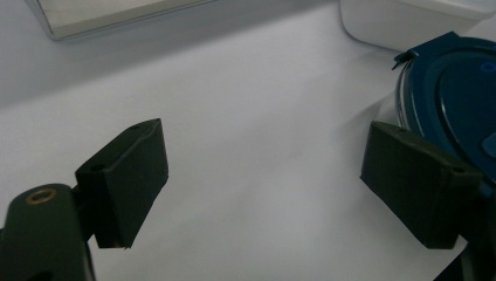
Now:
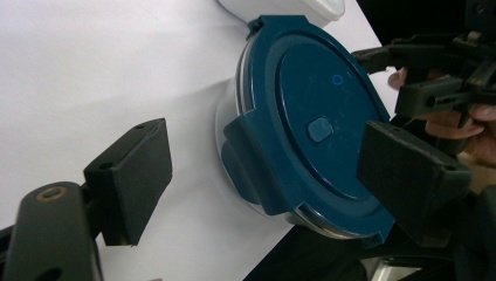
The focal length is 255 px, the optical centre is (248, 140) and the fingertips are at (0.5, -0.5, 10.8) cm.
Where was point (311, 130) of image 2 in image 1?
[487, 147]
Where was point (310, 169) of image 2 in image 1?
[488, 181]
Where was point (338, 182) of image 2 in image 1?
out of view
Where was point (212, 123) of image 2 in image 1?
[366, 145]
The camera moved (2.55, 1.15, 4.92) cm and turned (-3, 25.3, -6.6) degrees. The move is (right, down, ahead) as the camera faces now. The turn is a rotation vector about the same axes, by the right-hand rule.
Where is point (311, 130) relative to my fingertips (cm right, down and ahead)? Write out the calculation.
Same point in image 1: (487, 147)
Lens distortion: small
Corrected for the turn = (487, 147) rotated by (3, -25.3, 6.6) degrees = (329, 149)
Parallax in y = 149 - 130 = 19 px
Pixels from centre = 149 - 140 = 9 px
Depth = (focal length · move down - pixels from centre · move ahead) / parallax = (255 · 1.15 - 9 · 4.92) / 19 = (293.25 - 44.28) / 19 = 248.97 / 19 = 13.1 cm
Right of the camera = (x - centre x) · depth / focal length = (311 - 248) · 13.1 / 255 = 3.2 cm
Down from the camera = (y - centre y) · depth / focal length = (130 - 140) · 13.1 / 255 = -0.5 cm
From the fingertips = (right, down, depth) - fingertips = (3.2, -0.5, 13.1) - (0.5, -0.5, 10.8) = (2.7, 0.0, 2.3) cm
Between the fingers? no
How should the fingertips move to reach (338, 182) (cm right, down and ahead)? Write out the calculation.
Same point in image 1: out of view, so can't triangulate
Estimated depth ≈ 14.0 cm
Right of the camera = (x - centre x) · depth / focal length = (338 - 248) · 14.0 / 255 = 4.9 cm
Down from the camera = (y - centre y) · depth / focal length = (182 - 140) · 14.0 / 255 = 2.3 cm
From the fingertips = (right, down, depth) - fingertips = (4.9, 2.3, 14.0) - (0.5, -0.5, 10.8) = (4.4, 2.8, 3.2) cm
Between the fingers? no
